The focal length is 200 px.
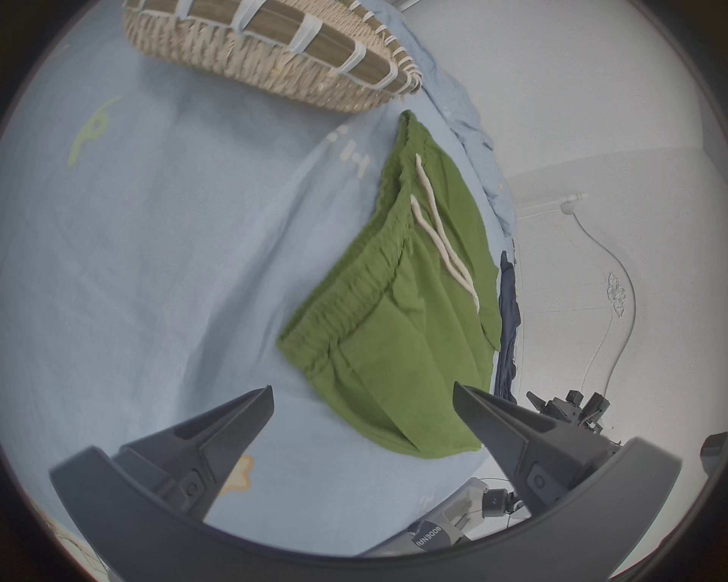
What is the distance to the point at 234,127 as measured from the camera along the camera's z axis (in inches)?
3.67

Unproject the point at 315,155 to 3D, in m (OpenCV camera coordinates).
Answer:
(-0.038, -0.109, 0.137)

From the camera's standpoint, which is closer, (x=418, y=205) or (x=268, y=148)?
(x=268, y=148)

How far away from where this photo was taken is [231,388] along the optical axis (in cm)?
8.9

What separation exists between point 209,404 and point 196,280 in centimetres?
6.5

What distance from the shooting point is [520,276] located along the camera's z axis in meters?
0.94

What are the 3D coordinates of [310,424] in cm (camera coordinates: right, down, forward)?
(-3.6, 9.1, 11.7)

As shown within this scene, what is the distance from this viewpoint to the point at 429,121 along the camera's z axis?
0.34 meters

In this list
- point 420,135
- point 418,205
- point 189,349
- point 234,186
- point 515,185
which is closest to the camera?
point 189,349

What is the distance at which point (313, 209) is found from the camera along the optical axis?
13.5 centimetres

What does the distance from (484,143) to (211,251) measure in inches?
34.48

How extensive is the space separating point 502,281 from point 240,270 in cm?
75.4

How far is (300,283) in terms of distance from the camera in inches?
4.94

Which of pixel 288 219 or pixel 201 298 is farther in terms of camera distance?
pixel 288 219

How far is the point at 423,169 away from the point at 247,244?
0.627 ft

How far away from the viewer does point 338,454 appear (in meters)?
0.13

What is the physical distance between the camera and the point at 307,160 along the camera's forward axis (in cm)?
13.2

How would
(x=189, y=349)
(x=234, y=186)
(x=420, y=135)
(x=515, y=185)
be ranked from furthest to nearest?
(x=515, y=185), (x=420, y=135), (x=234, y=186), (x=189, y=349)

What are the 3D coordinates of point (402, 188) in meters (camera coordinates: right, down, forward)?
(0.034, -0.092, 0.161)

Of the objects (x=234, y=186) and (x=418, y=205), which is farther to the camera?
(x=418, y=205)

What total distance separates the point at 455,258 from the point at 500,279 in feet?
1.75

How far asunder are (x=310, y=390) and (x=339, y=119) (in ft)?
0.79

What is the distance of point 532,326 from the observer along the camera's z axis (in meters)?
0.79
